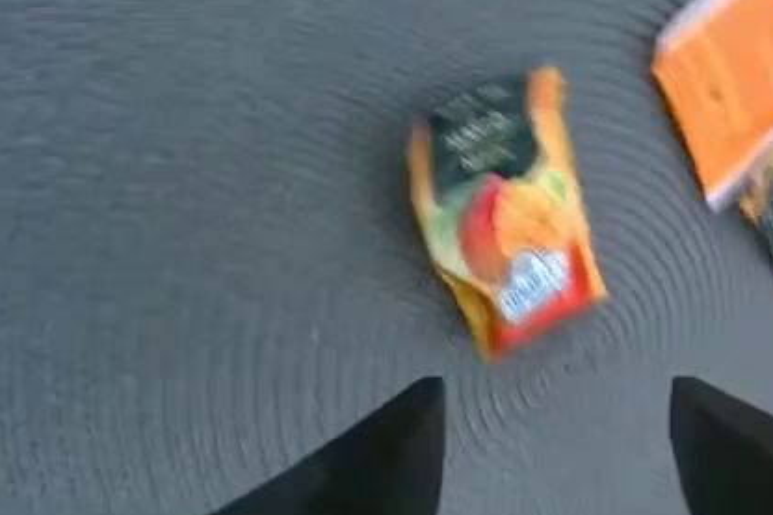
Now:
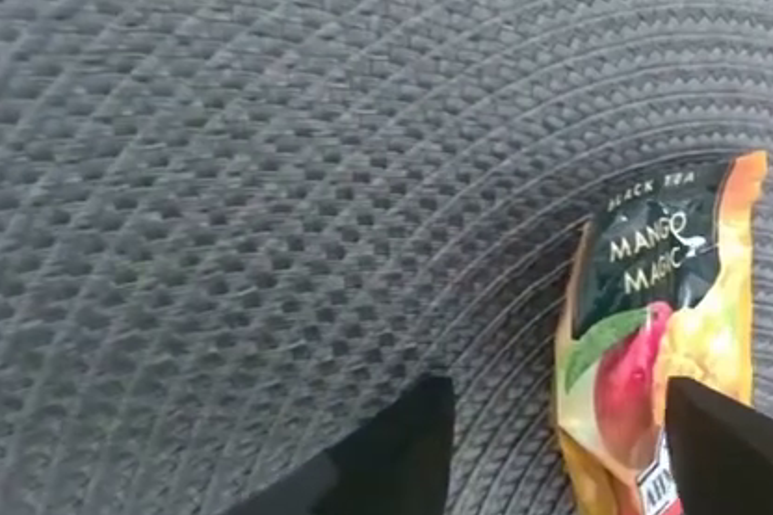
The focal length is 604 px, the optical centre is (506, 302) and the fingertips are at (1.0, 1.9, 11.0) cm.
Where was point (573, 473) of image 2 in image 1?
[458, 298]
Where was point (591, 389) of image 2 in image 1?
[455, 239]
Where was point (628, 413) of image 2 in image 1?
[488, 254]
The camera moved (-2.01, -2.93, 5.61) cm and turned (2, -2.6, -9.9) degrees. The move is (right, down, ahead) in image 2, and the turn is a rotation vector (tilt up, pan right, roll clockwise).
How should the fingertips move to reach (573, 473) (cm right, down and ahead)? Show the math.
Same point in image 1: (458, 298)
Lens distortion: small
Without the rotation = (458, 298) rotated by (-2, 2.6, 9.9) degrees = (485, 313)
Shift in y = 313 - 473 = -160 px
Pixels from centre = 313 - 302 = 11 px
Depth = (focal length * move down - pixels from centre * move ahead) / shift = (604 * (-2.93) - 11 * 5.61) / (-160) = (-1769.72 - 61.71) / (-160) = -1831.43 / (-160) = 11.4 cm
Right of the camera = (x - centre x) * depth / focal length = (573 - 506) * 11.4 / 604 = 1.3 cm
Down from the camera = (y - centre y) * depth / focal length = (473 - 302) * 11.4 / 604 = 3.2 cm
Offset = (right, down, depth) - fingertips = (1.3, 3.2, 11.4) - (1.0, 1.9, 11.0) = (0.3, 1.3, 0.4) cm
Would closing now pinch that exact spot? maybe
